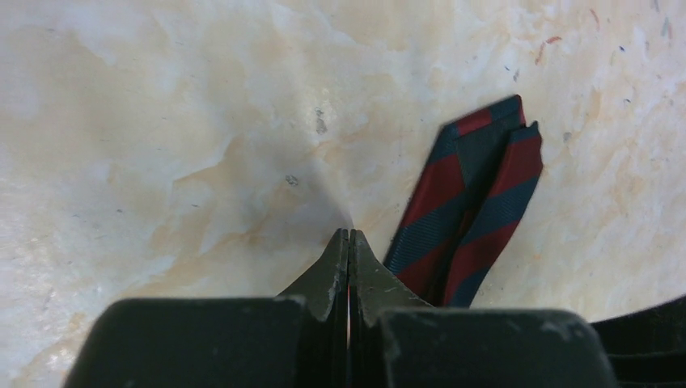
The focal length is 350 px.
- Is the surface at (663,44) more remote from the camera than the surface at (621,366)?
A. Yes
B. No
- A.
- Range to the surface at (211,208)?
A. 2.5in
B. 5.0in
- B.
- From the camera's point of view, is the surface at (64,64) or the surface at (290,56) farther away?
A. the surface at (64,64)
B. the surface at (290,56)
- B.
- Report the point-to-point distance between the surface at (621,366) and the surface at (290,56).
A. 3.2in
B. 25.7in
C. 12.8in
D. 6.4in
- D.
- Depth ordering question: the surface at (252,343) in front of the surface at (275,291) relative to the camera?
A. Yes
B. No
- A.
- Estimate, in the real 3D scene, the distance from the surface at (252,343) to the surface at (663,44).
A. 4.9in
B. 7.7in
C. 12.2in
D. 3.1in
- C.
